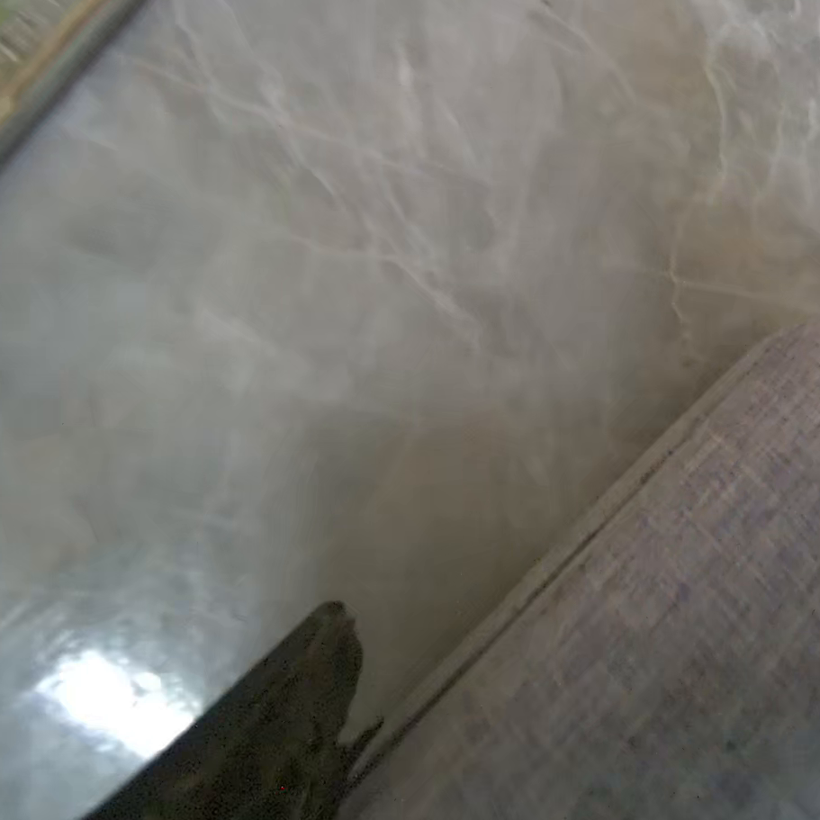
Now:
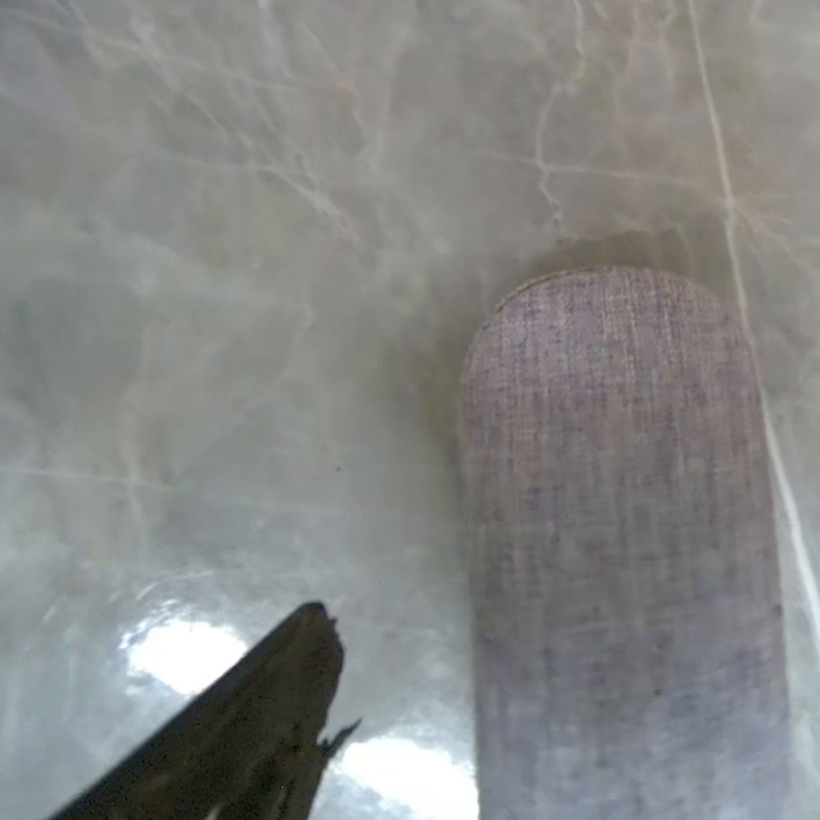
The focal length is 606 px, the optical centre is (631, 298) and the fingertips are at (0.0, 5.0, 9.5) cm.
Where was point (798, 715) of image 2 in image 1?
out of view
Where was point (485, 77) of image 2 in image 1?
[625, 180]
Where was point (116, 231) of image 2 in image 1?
[214, 316]
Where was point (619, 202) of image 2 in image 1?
[749, 326]
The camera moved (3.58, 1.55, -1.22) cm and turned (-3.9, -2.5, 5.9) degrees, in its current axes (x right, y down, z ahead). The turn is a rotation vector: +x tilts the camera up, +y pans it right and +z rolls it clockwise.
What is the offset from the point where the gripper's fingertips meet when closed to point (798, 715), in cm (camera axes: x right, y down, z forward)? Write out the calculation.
In image 1: out of view, so can't triangulate
Depth by eye ≈ 15.3 cm
Right of the camera ≈ 4.2 cm
Down from the camera ≈ 9.9 cm
From the fingertips = (right, down, depth) − fingertips = (4.2, 9.9, 15.3) − (0.0, 5.0, 9.5) = (4.2, 4.9, 5.8) cm
Between the fingers? no
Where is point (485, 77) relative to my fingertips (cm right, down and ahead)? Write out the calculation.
In image 1: (625, 180)
Lens distortion: small
With the camera's turn undone = (625, 180) rotated by (3.9, 2.5, -5.9) degrees = (637, 136)
Disparity in x = 637 − 485 = 152 px
Pixels from centre = 637 − 631 = 6 px
Depth = (focal length × move right − pixels from centre × move ahead) / disparity = (606 × 3.58 − 6 × (-1.22)) / 152 = (2169.48 − (-7.32)) / 152 = 2176.8 / 152 = 14.3 cm
Right of the camera ≈ -3.4 cm
Down from the camera ≈ -4.9 cm
From the fingertips = (right, down, depth) − fingertips = (-3.4, -4.9, 14.3) − (0.0, 5.0, 9.5) = (-3.4, -9.9, 4.8) cm
Between the fingers? no
